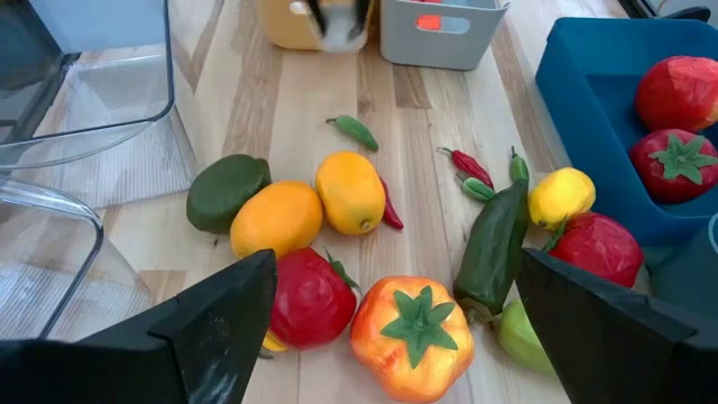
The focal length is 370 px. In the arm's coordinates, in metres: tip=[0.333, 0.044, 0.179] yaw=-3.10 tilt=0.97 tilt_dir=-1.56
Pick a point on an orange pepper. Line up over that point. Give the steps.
Orange pepper: pixel (412, 340)
Going straight down, the gripper lands at: (371, 366)
Gap right in the image ≈ 0.022 m
Gap up in the image ≈ 0.011 m
Image right, in the arm's axes = (cos(yaw), sin(yaw)) = (cos(-3.10), sin(-3.10)) = (-0.999, -0.042)
Image up, in the arm's axes = (-sin(yaw), cos(yaw)) = (0.042, -0.999)
Move = gap right × image right + gap up × image up = 0.022 × (-0.999, -0.042) + 0.011 × (0.042, -0.999) = (-0.022, -0.012) m
New position = tip + move = (0.333, 0.044) + (-0.022, -0.012) = (0.311, 0.032) m
Length of the move = √((-0.022)² + (-0.012)²) = 0.025 m
Already lined up (within 0.02 m)? 0.025 ≥ 0.02, so no
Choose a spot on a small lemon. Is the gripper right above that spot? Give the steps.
Small lemon: pixel (562, 196)
Going straight down, the gripper lands at: (371, 366)
Gap right in the image ≈ 0.160 m
Gap up in the image ≈ 0.131 m
Image right, in the arm's axes = (cos(yaw), sin(yaw)) = (cos(-3.10), sin(-3.10)) = (-0.999, -0.042)
Image up, in the arm's axes = (-sin(yaw), cos(yaw)) = (0.042, -0.999)
Move = gap right × image right + gap up × image up = 0.160 × (-0.999, -0.042) + 0.131 × (0.042, -0.999) = (-0.154, -0.138) m
New position = tip + move = (0.333, 0.044) + (-0.154, -0.138) = (0.179, -0.094) m
Length of the move = √((-0.154)² + (-0.138)²) = 0.207 m
Lined up (within 0.02 m)? 0.207 ≥ 0.02, so no
